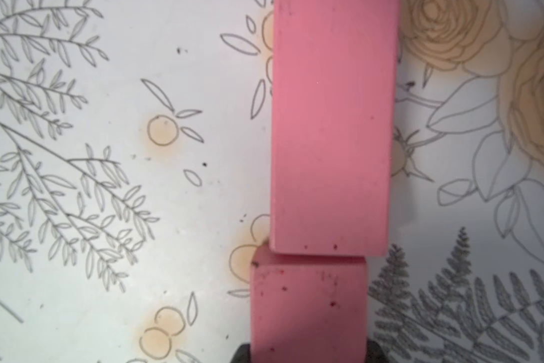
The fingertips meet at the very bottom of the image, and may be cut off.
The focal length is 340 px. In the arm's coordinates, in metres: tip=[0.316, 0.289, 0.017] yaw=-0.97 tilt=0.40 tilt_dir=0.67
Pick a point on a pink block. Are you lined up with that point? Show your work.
Pink block: pixel (309, 325)
Where the gripper would land: (306, 362)
Error right in the picture ~ 0.000 m
Error up in the picture ~ 0.017 m
Picture right, in the arm's axes = (cos(yaw), sin(yaw)) = (cos(-0.97), sin(-0.97)) = (0.565, -0.825)
Picture up, in the arm's axes = (-sin(yaw), cos(yaw)) = (0.825, 0.565)
Move = error right * picture right + error up * picture up = 0.000 * (0.565, -0.825) + 0.017 * (0.825, 0.565) = (0.014, 0.010) m
Goal = tip + move = (0.316, 0.289) + (0.014, 0.010) = (0.330, 0.299) m
Length of the move = sqrt(0.014**2 + 0.010**2) = 0.017 m
Lined up (within 0.02 m)? 0.017 < 0.02, so yes
